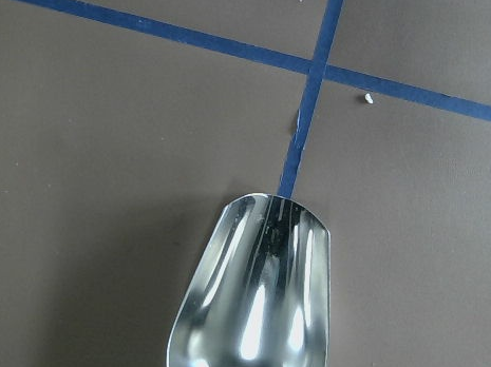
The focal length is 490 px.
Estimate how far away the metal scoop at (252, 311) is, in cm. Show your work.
Real span ≈ 9.6 cm
Opposite edges: (180, 310), (327, 314)
Span in pixels = √((327 − 180)² + (314 − 310)²) = 147 px
Distance = focal length × real span / span in pixels = 490 × 9.6 / 147 = 32.0 cm
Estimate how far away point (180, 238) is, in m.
0.335
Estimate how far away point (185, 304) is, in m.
0.310
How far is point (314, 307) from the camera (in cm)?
31.8
